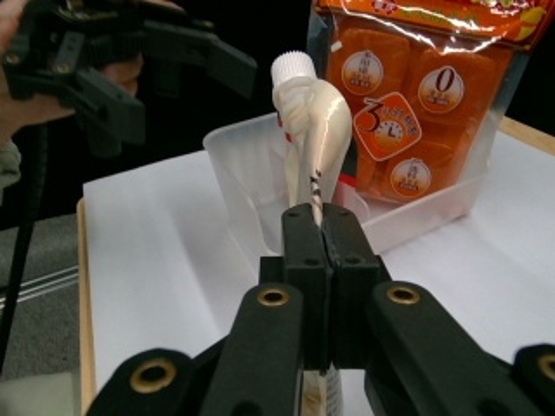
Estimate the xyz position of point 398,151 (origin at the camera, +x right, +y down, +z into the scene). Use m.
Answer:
(0.109, -0.051, 0.340)

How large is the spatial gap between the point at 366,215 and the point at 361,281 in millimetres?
215

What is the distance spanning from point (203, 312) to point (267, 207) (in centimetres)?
13.7

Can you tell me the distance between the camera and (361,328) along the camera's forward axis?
8.0 cm

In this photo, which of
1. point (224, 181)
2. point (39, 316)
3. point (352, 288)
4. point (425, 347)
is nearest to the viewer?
point (425, 347)

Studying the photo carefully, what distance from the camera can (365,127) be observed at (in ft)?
1.117

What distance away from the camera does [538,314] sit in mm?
269

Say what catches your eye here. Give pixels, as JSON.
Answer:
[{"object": "clear bin", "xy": [252, 165]}, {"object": "pouch", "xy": [311, 130]}]

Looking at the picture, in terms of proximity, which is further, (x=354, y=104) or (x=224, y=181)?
(x=354, y=104)

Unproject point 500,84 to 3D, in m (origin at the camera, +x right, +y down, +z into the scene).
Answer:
(0.182, -0.101, 0.302)

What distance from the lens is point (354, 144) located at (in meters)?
0.347

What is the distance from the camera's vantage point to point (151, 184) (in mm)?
451

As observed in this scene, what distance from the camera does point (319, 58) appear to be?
33.7 cm

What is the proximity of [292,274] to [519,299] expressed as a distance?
0.276 meters

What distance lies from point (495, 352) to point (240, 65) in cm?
25.6

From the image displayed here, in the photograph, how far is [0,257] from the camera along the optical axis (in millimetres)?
1398

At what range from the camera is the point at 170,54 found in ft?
0.819

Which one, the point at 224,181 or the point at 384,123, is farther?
the point at 384,123
